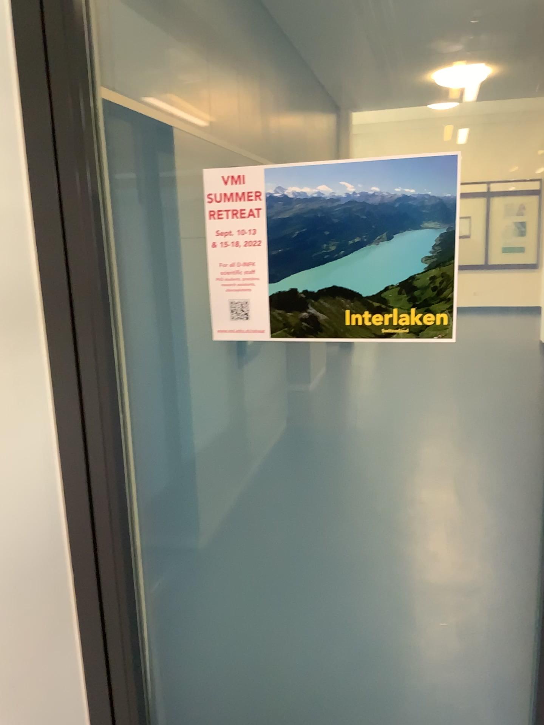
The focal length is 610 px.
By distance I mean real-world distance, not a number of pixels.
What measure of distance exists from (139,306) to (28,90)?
6.29 feet

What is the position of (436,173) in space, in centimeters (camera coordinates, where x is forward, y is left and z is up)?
(95, -26, 28)

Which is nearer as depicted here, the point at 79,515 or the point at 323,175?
the point at 323,175

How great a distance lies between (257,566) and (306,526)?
481mm

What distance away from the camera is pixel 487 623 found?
2.47 metres

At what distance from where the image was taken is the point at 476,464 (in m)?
4.13

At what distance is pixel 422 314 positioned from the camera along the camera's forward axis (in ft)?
3.25

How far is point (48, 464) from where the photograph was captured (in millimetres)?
1156

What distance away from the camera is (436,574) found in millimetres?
2834

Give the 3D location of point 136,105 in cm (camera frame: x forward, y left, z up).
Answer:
(238, 53, 98)

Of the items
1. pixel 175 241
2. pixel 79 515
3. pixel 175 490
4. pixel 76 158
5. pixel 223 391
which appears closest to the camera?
pixel 76 158

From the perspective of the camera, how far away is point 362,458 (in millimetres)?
4297

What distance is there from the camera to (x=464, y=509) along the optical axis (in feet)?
11.4

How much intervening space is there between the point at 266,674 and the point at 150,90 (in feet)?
7.70

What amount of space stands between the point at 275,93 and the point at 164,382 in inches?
101

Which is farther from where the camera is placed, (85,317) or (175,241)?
(175,241)

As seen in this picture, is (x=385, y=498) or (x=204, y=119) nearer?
(x=204, y=119)

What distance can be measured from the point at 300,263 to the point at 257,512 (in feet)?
8.95

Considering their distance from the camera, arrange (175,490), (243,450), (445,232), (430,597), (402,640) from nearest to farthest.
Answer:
(445,232) → (402,640) → (430,597) → (175,490) → (243,450)

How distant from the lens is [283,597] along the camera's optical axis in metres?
2.68

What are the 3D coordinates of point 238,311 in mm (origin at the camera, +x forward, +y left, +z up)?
(1077, 58, 76)

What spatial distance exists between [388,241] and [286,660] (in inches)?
73.7

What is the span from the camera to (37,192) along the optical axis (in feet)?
3.56
